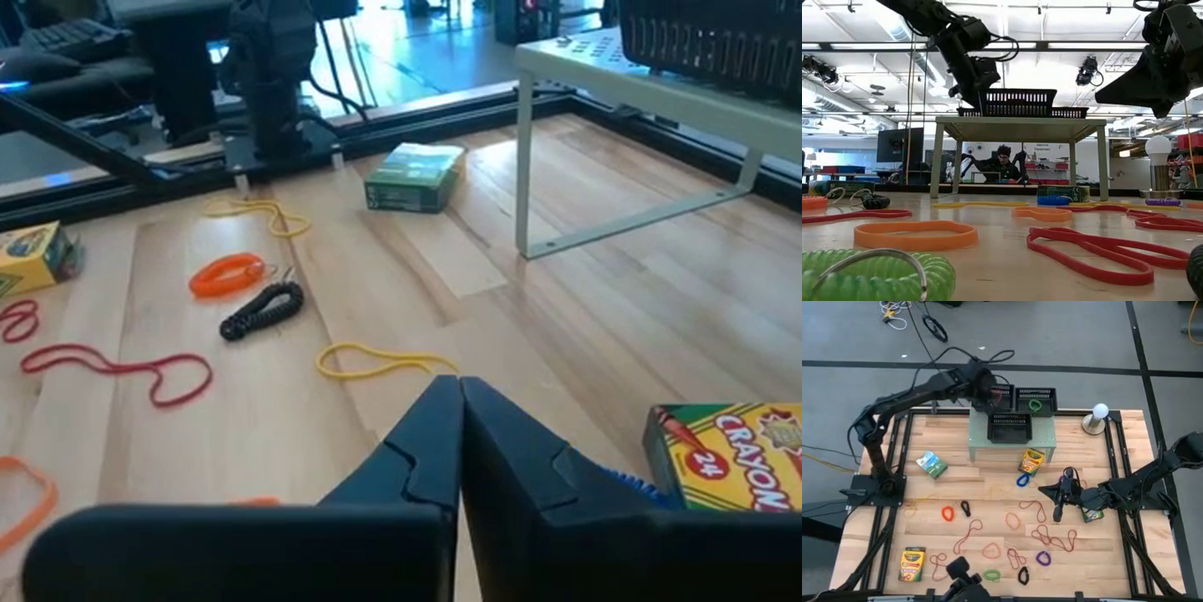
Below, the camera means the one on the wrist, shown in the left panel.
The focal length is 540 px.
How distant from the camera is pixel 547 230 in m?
0.449

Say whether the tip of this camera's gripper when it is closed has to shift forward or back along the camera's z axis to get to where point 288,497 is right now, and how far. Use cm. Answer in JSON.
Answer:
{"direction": "forward", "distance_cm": 15.5}

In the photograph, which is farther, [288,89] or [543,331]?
[288,89]

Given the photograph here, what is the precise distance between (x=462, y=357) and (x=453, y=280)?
0.284 feet

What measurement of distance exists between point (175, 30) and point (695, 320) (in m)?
0.841

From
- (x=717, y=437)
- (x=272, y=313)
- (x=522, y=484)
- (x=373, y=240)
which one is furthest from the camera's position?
(x=373, y=240)

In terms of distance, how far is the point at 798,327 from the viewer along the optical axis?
32.1 cm

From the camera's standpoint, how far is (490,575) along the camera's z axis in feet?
0.257

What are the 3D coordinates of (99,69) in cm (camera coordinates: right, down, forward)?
(-50.0, -38.5, 90.8)

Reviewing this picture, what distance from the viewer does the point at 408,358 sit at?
337 mm

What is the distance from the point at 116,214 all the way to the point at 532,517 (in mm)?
609

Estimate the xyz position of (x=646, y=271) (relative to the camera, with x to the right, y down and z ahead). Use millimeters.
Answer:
(178, -21, 387)

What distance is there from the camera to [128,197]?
0.573 metres

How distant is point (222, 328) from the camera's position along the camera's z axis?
1.221 feet

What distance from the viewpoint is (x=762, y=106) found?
200 millimetres

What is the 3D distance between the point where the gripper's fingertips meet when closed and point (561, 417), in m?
0.196

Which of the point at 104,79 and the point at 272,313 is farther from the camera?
the point at 104,79

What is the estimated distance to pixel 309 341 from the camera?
0.362m

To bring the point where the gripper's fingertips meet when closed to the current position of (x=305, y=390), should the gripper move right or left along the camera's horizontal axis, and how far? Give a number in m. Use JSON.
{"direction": "left", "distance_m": 0.070}

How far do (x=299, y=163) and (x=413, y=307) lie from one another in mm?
295

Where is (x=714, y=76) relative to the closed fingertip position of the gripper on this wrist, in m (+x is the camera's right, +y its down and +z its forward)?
(0.117, -0.113, 0.111)

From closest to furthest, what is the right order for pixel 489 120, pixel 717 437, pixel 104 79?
pixel 717 437 → pixel 489 120 → pixel 104 79

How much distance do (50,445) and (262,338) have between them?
134 millimetres

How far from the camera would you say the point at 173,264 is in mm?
469

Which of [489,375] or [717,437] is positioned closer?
[717,437]

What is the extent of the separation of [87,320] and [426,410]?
404mm

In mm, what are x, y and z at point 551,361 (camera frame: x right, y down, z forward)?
(91, 36, 321)
